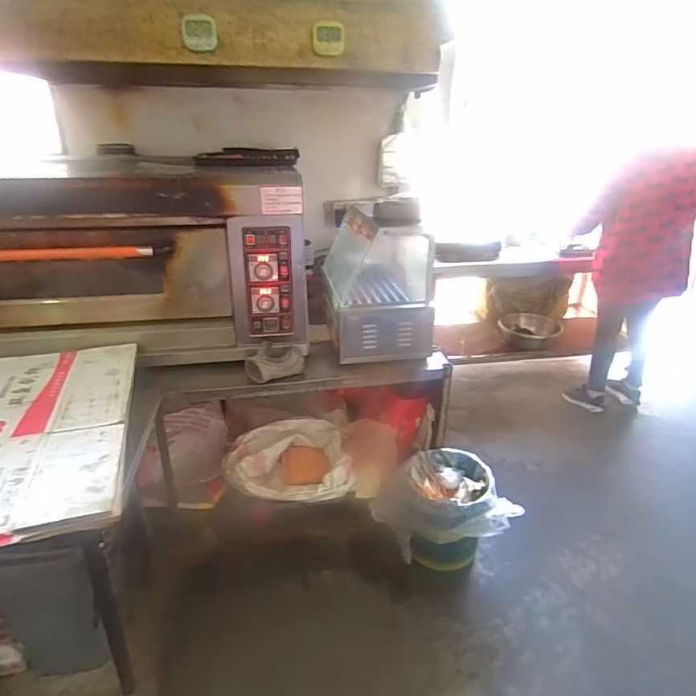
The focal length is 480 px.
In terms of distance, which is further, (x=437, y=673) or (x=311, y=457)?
(x=311, y=457)

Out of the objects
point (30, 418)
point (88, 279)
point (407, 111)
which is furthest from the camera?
point (407, 111)

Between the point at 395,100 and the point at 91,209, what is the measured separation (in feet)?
4.741

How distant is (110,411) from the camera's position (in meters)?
1.243

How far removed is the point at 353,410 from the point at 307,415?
21.3 centimetres

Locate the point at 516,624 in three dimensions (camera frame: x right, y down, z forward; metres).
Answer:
(0.578, 0.950, 1.641)

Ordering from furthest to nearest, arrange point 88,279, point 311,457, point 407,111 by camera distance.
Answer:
point 407,111
point 311,457
point 88,279

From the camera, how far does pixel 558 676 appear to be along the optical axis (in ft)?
4.978

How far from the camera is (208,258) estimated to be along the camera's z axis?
5.020 feet

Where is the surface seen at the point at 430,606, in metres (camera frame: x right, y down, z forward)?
(0.291, 0.914, 1.692)

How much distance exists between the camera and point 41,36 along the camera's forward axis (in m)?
1.156

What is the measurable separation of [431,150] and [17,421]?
2.337 meters

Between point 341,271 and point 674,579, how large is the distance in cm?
155.8

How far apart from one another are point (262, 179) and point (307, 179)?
3.218 feet

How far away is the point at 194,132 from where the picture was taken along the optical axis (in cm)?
215.0

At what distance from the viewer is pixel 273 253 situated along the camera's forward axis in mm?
1569

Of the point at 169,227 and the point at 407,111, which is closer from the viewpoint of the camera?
the point at 169,227

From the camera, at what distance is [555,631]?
5.206ft

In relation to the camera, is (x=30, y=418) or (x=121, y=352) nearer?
(x=30, y=418)

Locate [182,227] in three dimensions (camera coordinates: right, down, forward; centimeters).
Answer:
(-50.6, -36.7, 145.9)

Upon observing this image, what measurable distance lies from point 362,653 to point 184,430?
106.6 cm

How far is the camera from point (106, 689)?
1344mm

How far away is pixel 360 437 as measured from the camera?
2033 mm
